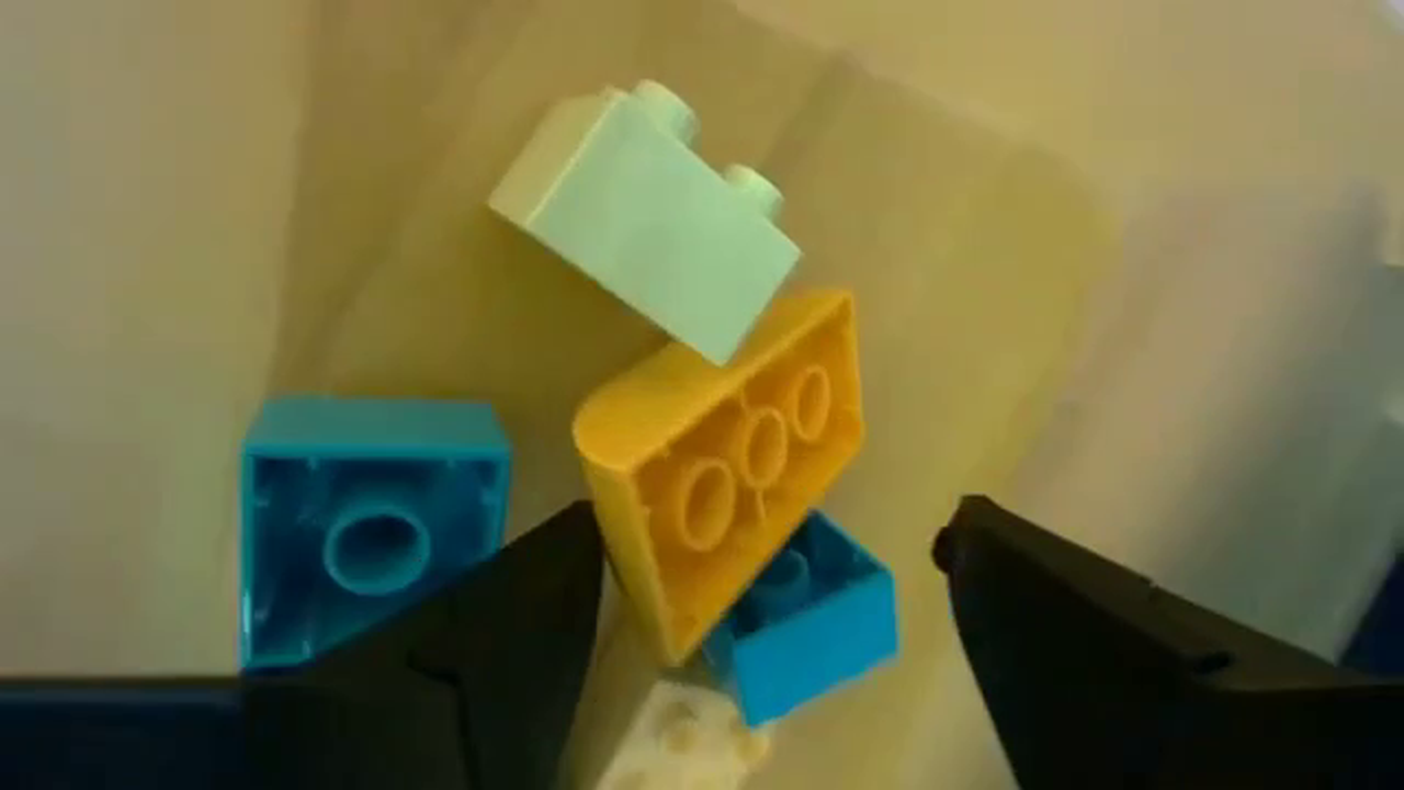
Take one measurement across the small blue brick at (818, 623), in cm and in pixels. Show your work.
True size: about 3.4 cm
Edge pixels: (743, 714), (874, 557)
Size in the image = sqrt((874 - 743)^2 + (714 - 557)^2) = 204 px
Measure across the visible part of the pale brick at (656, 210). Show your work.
True size: about 1.9 cm
Edge pixels: (601, 289), (697, 154)
Size in the image = sqrt((697 - 601)^2 + (289 - 154)^2) = 166 px
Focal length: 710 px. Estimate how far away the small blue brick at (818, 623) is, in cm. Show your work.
Depth = focal length * true size / size in the image = 710 * 3.4 / 204 = 11.8 cm
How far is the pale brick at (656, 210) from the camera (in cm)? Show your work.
Depth = focal length * true size / size in the image = 710 * 1.9 / 166 = 8.1 cm
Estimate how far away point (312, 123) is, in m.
0.095
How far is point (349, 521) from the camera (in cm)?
8.9
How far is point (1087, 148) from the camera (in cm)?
15.2
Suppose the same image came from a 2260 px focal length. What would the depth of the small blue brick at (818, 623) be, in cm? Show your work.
Depth = focal length * true size / size in the image = 2260 * 3.4 / 204 = 37.7 cm
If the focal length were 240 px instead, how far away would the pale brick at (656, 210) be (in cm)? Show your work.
Depth = focal length * true size / size in the image = 240 * 1.9 / 166 = 2.7 cm
